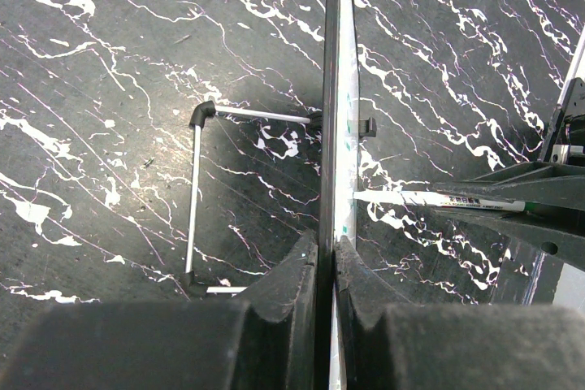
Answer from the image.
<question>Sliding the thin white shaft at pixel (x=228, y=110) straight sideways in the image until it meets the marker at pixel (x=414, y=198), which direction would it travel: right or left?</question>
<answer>right</answer>
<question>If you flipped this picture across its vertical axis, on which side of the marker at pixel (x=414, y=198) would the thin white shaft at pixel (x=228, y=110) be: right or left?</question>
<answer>right</answer>
